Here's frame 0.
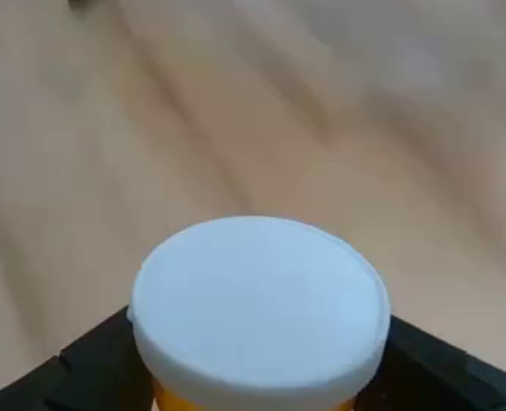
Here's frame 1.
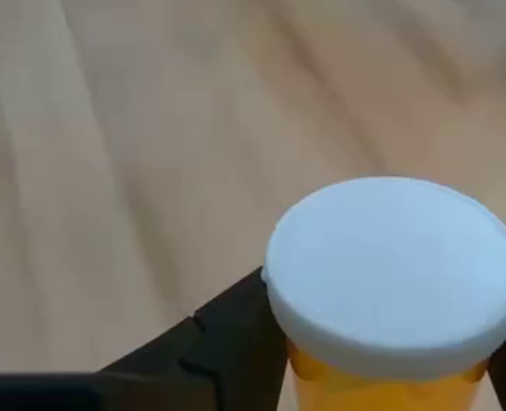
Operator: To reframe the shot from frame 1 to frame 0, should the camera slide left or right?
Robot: Right
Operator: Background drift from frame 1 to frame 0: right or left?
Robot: Left
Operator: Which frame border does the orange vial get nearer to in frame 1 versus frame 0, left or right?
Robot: Right
